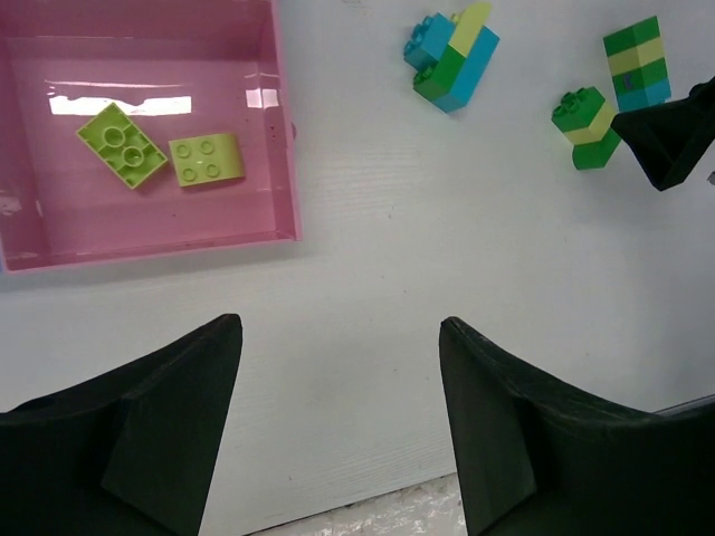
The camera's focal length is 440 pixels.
To center on the pink tray at (192, 67), the arm must translate left.
Along the camera's viewing axis, the dark green lego at (579, 106) is thirty-nine centimetres out.
The approach-axis offset between the TCP and the pink tray at (192, 67) is twenty-three centimetres.
